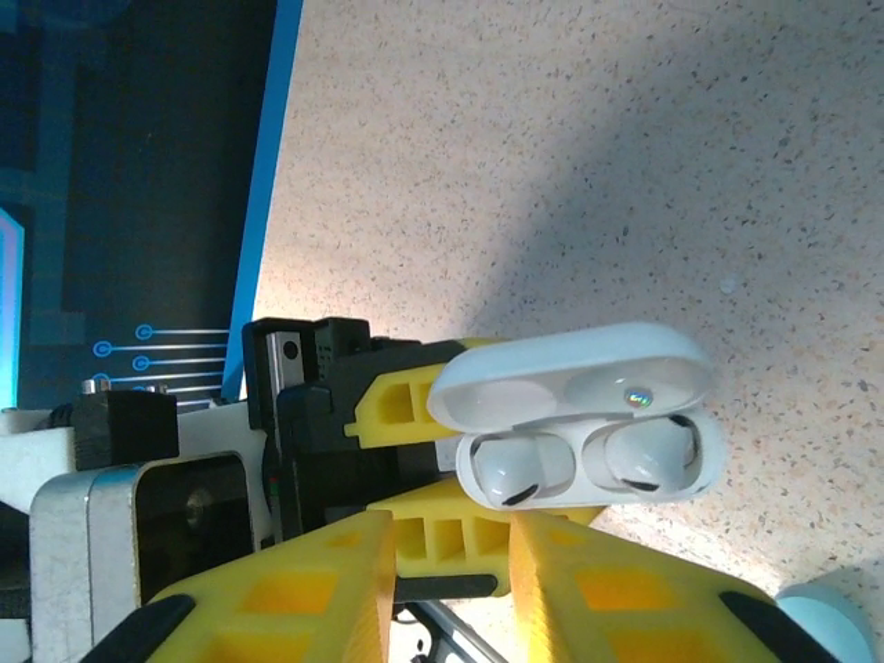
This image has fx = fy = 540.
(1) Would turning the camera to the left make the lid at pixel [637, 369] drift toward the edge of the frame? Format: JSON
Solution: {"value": "yes"}
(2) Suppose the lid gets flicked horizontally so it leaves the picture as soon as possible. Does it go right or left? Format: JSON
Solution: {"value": "right"}
